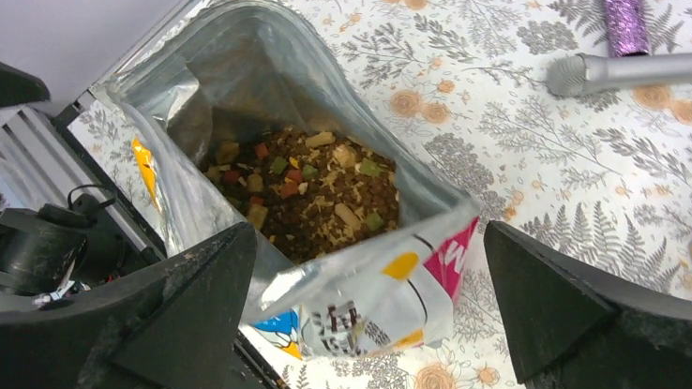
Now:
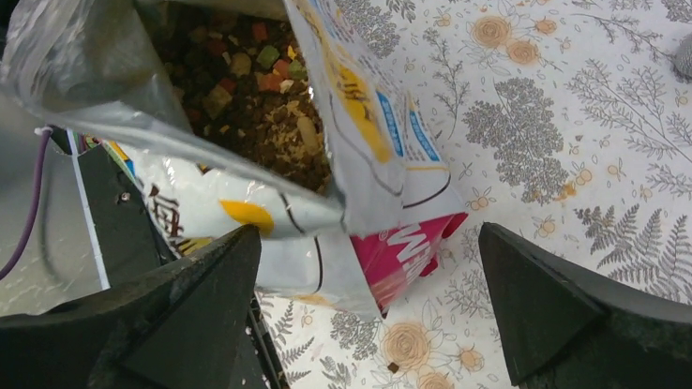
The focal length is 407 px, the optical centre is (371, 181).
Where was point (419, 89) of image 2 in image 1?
hidden
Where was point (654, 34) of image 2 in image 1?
[526, 68]
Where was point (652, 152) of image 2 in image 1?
[558, 160]
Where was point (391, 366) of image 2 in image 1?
out of view
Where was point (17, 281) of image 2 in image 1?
out of view
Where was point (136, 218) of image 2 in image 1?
hidden
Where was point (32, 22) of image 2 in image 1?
moved
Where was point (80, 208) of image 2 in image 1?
hidden
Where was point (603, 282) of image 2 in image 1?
on the gripper
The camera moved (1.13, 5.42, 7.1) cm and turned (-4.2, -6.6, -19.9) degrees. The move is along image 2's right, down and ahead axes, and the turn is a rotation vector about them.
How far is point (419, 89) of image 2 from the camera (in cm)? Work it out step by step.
In image 1: hidden, so can't triangulate
Depth by eye ≈ 42.3 cm
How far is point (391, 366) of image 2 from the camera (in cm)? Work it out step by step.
In image 1: out of view, so can't triangulate
Depth by eye ≈ 34.7 cm
